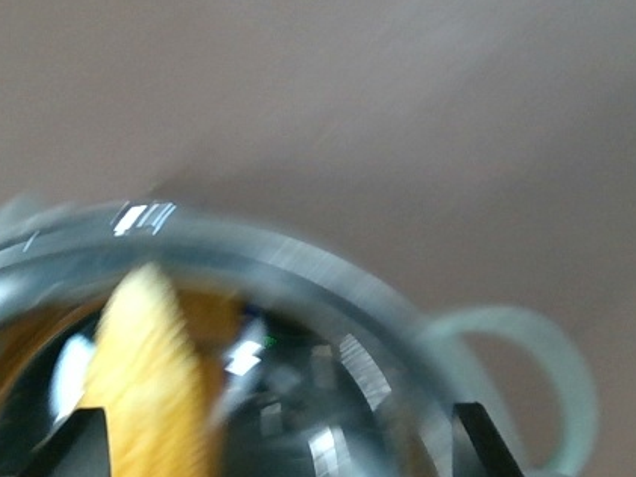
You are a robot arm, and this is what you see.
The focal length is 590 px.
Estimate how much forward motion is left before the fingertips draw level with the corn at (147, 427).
1.2 inches
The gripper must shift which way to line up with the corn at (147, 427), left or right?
Left
